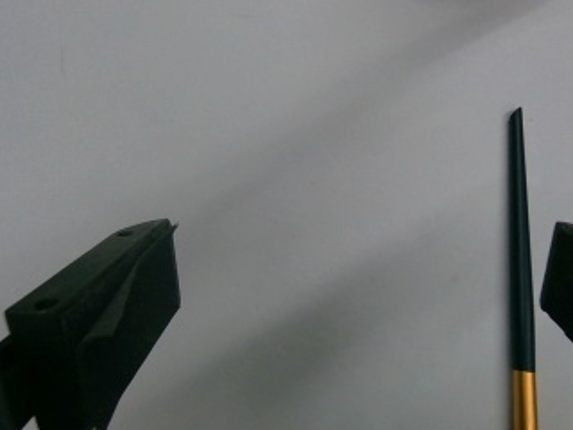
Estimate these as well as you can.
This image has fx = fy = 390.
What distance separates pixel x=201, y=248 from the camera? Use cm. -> 15.6 centimetres
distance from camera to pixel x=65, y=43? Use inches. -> 7.3 inches
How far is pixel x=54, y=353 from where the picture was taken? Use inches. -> 2.4 inches
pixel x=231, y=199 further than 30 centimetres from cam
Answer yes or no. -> no
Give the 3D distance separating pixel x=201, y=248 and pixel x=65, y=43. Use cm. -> 11.6 centimetres
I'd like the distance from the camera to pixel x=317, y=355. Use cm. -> 14.3 centimetres
